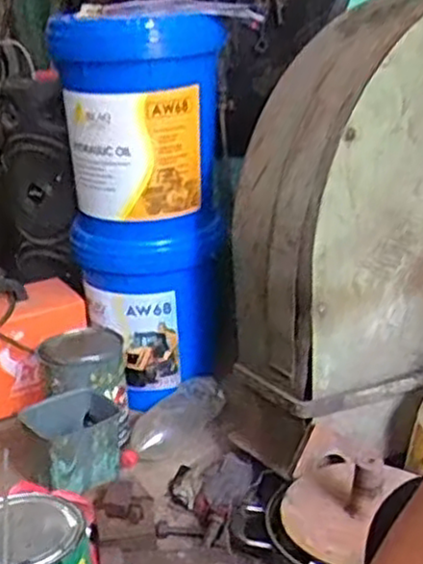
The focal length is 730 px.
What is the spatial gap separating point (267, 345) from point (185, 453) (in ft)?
0.99

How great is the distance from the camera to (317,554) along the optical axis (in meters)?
0.96

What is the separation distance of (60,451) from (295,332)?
45.7 cm

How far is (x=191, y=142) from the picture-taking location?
58.03 inches

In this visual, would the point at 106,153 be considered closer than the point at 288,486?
No

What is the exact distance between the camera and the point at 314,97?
124.0 cm

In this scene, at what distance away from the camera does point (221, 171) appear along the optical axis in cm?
187.7

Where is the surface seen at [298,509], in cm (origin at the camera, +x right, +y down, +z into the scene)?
(13.1, 33.7, 104.5)

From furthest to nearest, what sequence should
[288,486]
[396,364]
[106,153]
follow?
[106,153]
[396,364]
[288,486]

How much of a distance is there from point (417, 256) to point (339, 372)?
0.22m

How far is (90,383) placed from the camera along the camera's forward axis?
1.36 metres

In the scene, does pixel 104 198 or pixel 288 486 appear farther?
pixel 104 198

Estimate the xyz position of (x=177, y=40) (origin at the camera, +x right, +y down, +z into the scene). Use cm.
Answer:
(-6.4, -41.5, 139.9)

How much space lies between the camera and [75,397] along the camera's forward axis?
1.32m

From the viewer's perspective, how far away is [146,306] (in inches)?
59.87

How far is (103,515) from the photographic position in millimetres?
1145

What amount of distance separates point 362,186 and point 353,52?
0.22 m

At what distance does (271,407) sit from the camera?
4.028 ft

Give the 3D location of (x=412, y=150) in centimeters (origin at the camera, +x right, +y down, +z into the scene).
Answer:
(30.3, -18.9, 118.7)

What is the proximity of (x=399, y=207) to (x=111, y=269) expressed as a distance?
23.40 inches

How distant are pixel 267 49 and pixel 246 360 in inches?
31.14

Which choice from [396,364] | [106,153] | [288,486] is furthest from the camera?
[106,153]
